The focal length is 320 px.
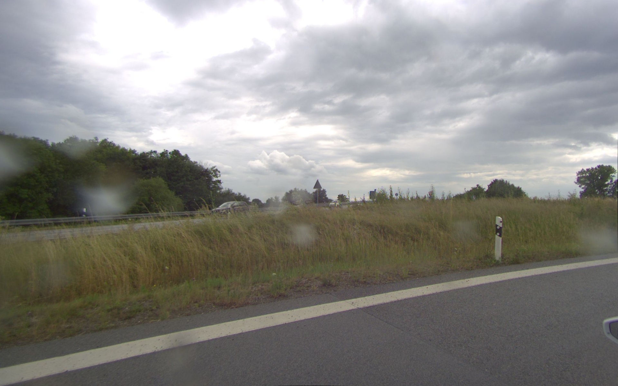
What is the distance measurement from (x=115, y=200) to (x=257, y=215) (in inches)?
1694

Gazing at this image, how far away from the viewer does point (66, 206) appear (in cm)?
3510

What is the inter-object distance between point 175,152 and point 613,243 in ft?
251

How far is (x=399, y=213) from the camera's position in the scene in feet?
42.6

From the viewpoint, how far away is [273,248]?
8.73m

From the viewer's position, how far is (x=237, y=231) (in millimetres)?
8957

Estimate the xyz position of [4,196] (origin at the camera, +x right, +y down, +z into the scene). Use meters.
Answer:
(-26.95, 0.07, 27.78)

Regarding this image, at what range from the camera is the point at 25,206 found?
95.2ft

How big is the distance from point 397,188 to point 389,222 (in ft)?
55.2

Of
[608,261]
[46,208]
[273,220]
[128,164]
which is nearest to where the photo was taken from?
[608,261]

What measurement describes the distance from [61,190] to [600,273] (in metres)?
44.3

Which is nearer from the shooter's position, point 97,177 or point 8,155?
point 8,155

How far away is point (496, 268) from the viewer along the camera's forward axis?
7.49m

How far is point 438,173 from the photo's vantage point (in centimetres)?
7913

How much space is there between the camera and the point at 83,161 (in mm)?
34165

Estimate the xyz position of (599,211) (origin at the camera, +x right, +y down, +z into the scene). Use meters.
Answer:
(17.06, 0.90, 18.73)

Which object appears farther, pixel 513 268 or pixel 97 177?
pixel 97 177

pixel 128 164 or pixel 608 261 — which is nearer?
pixel 608 261

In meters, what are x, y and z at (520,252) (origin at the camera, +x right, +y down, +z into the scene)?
(5.32, 1.41, 8.05)

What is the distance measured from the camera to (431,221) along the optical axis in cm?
1315

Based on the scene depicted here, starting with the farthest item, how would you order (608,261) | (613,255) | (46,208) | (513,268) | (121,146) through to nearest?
(121,146) → (46,208) → (613,255) → (608,261) → (513,268)

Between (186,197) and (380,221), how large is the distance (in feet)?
215

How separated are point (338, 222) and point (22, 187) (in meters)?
31.7
